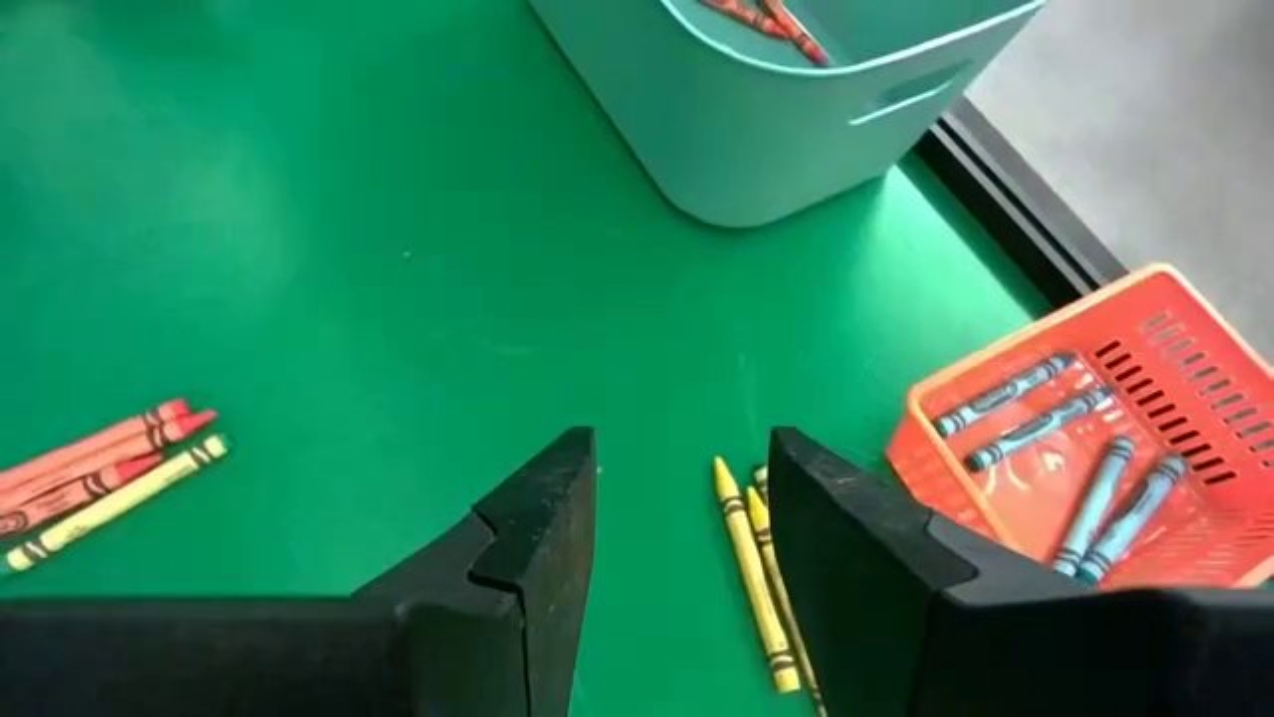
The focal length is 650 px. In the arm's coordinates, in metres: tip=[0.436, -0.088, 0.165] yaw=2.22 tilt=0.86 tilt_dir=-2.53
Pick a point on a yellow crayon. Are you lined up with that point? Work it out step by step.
Yellow crayon: pixel (781, 658)
Going straight down, the gripper lands at: (639, 599)
Gap right in the picture ≈ 0.053 m
Gap up in the picture ≈ -0.021 m
Picture right, in the arm's axes = (cos(yaw), sin(yaw)) = (cos(2.22), sin(2.22)) = (-0.605, 0.797)
Picture up, in the arm's axes = (-sin(yaw), cos(yaw)) = (-0.797, -0.605)
Move = gap right × picture right + gap up × picture up = 0.053 × (-0.605, 0.797) + (-0.021) × (-0.797, -0.605) = (-0.015, 0.055) m
New position = tip + move = (0.436, -0.088) + (-0.015, 0.055) = (0.421, -0.033) m
Length of the move = √((-0.015)² + 0.055²) = 0.057 m
Lined up (within 0.02 m)? 0.057 ≥ 0.02, so no
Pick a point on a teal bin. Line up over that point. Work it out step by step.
Teal bin: pixel (759, 130)
Going straight down, the gripper lands at: (639, 599)
Gap right in the picture ≈ 0.042 m
Gap up in the picture ≈ 0.161 m
Picture right, in the arm's axes = (cos(yaw), sin(yaw)) = (cos(2.22), sin(2.22)) = (-0.605, 0.797)
Picture up, in the arm's axes = (-sin(yaw), cos(yaw)) = (-0.797, -0.605)
Move = gap right × picture right + gap up × picture up = 0.042 × (-0.605, 0.797) + 0.161 × (-0.797, -0.605) = (-0.154, -0.064) m
New position = tip + move = (0.436, -0.088) + (-0.154, -0.064) = (0.282, -0.152) m
Length of the move = √((-0.154)² + (-0.064)²) = 0.167 m
Lined up already (within 0.02 m)? 0.167 ≥ 0.02, so no
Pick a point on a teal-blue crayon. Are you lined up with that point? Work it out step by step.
Teal-blue crayon: pixel (952, 421)
Going straight down, the gripper lands at: (639, 599)
Gap right in the picture ≈ 0.141 m
Gap up in the picture ≈ 0.076 m
Picture right, in the arm's axes = (cos(yaw), sin(yaw)) = (cos(2.22), sin(2.22)) = (-0.605, 0.797)
Picture up, in the arm's axes = (-sin(yaw), cos(yaw)) = (-0.797, -0.605)
Move = gap right × picture right + gap up × picture up = 0.141 × (-0.605, 0.797) + 0.076 × (-0.797, -0.605) = (-0.146, 0.066) m
New position = tip + move = (0.436, -0.088) + (-0.146, 0.066) = (0.290, -0.022) m
Length of the move = √((-0.146)² + 0.066²) = 0.160 m
Lined up (within 0.02 m)? 0.160 ≥ 0.02, so no
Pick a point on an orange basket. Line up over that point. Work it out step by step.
Orange basket: pixel (1157, 347)
Going straight down, the gripper lands at: (639, 599)
Gap right in the picture ≈ 0.233 m
Gap up in the picture ≈ 0.105 m
Picture right, in the arm's axes = (cos(yaw), sin(yaw)) = (cos(2.22), sin(2.22)) = (-0.605, 0.797)
Picture up, in the arm's axes = (-sin(yaw), cos(yaw)) = (-0.797, -0.605)
Move = gap right × picture right + gap up × picture up = 0.233 × (-0.605, 0.797) + 0.105 × (-0.797, -0.605) = (-0.225, 0.122) m
New position = tip + move = (0.436, -0.088) + (-0.225, 0.122) = (0.211, 0.034) m
Length of the move = √((-0.225)² + 0.122²) = 0.256 m
Lined up already (within 0.02 m)? 0.256 ≥ 0.02, so no
